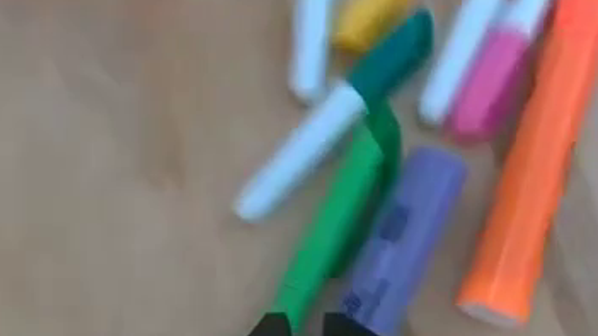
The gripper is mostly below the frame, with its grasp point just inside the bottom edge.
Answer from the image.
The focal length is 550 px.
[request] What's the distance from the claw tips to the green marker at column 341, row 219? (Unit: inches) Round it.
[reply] 2 inches
